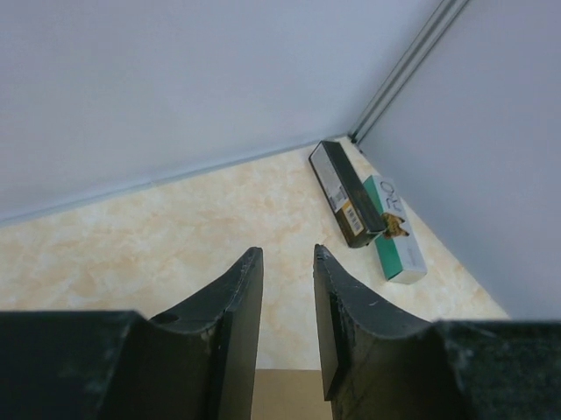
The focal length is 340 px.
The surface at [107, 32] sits 0.27 metres from the camera.
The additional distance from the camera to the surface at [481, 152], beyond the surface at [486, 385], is 0.57 metres.
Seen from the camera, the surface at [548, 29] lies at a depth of 0.49 metres.
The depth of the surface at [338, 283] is 0.10 metres.
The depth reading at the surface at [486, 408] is 0.03 metres.
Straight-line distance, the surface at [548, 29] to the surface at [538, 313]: 0.47 metres.
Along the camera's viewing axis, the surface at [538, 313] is 0.60 metres out.
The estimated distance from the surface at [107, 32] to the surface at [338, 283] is 0.29 metres.
